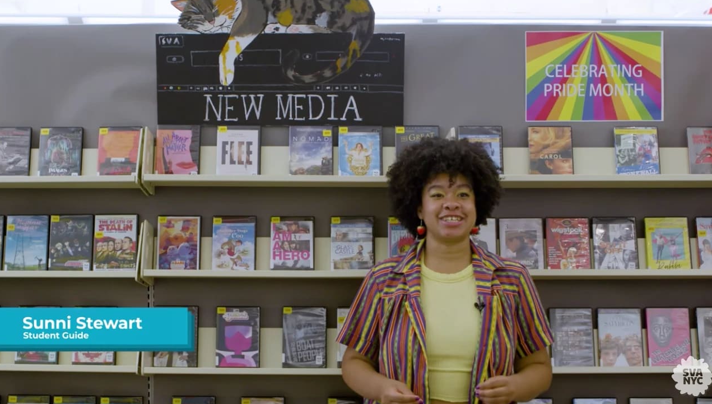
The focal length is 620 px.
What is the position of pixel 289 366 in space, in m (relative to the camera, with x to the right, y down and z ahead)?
(-0.32, 0.79, 3.01)

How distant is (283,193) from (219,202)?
1.09 ft

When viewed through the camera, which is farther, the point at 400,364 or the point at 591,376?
the point at 591,376

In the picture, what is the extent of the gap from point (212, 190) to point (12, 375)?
1.37m

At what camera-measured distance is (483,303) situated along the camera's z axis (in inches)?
88.3

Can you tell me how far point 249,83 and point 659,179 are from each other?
6.79 feet

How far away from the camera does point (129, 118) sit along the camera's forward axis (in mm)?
3251

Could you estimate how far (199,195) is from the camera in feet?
10.5

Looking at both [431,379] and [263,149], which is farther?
[263,149]

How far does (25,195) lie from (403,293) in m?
2.13

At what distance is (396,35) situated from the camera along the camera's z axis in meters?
3.21

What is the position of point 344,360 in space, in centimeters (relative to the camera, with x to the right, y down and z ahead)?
(-5, 63, 249)

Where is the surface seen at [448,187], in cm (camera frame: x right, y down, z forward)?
(36, -5, 241)

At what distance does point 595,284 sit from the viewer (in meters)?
3.14

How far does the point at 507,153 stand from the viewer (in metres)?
3.18

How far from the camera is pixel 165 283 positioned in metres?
3.15

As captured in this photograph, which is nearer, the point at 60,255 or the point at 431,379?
the point at 431,379

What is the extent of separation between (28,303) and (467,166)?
92.0 inches

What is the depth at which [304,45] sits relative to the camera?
3230mm

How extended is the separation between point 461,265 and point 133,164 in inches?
68.5

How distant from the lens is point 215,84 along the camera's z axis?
3223 mm
